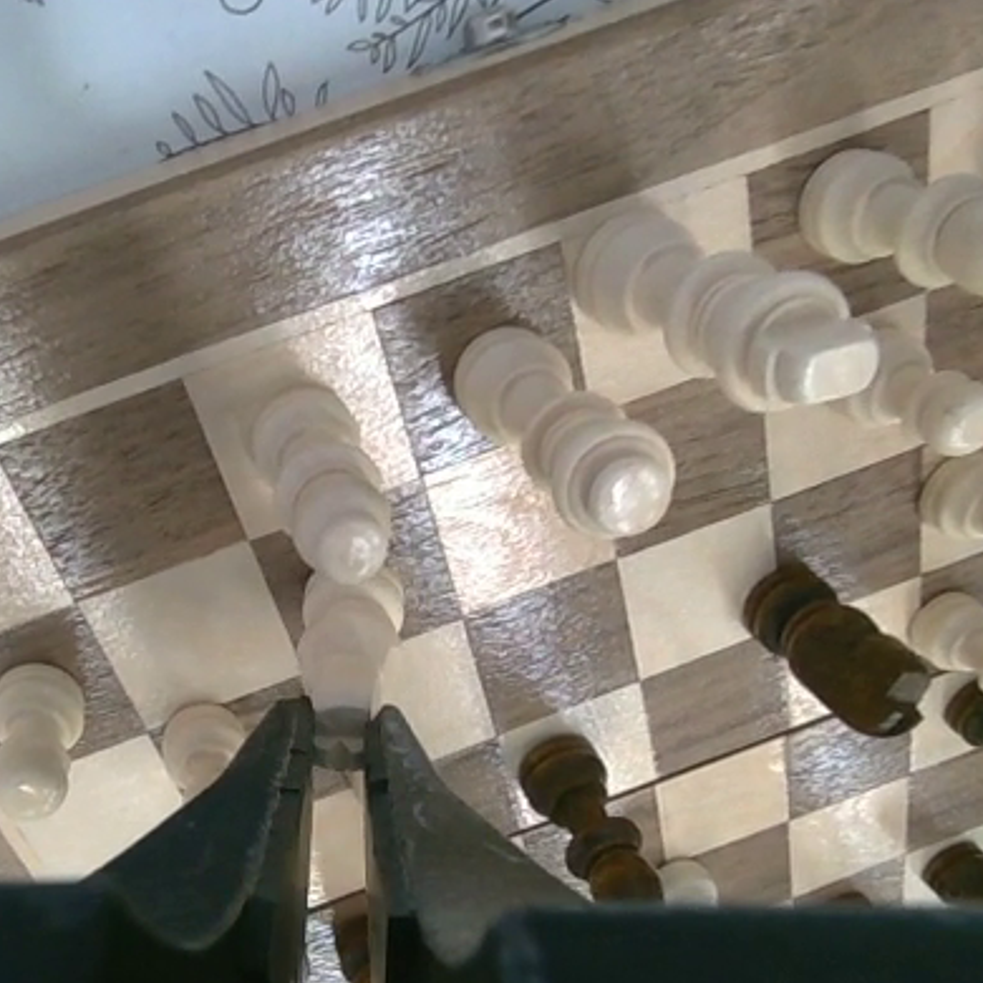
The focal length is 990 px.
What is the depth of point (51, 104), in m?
0.149
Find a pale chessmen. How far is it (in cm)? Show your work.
Location: (606, 467)
Endpoints: (528, 468), (599, 397)
Size in pixels = √((599 - 528)² + (468 - 397)²) = 100 px
Actual size ≈ 1.3 cm
Distance = focal length × actual size / size in pixels = 990 × 1.3 / 100 = 12.9 cm
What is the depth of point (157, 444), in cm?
15.3
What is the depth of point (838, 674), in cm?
16.9
